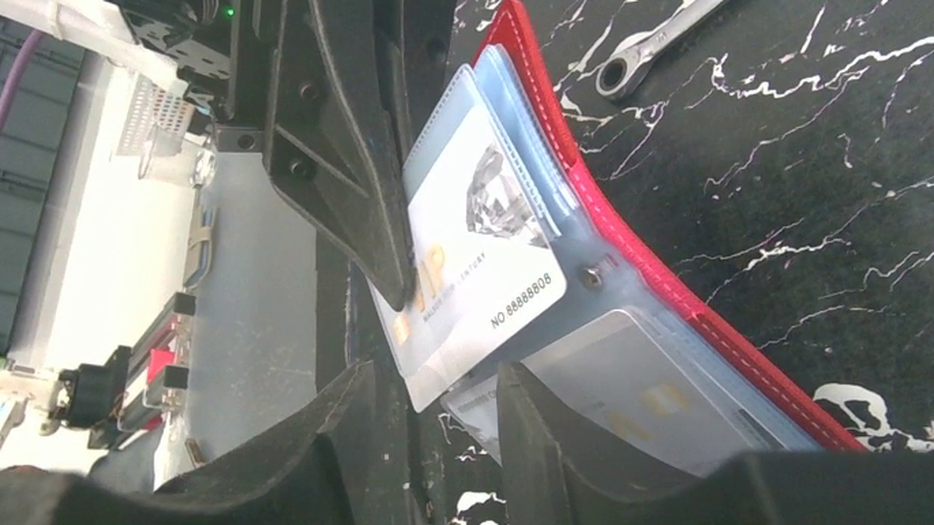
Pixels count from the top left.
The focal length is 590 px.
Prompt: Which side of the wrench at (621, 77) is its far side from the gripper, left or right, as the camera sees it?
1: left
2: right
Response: 2

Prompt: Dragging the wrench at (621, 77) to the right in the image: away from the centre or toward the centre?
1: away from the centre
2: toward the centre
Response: 1

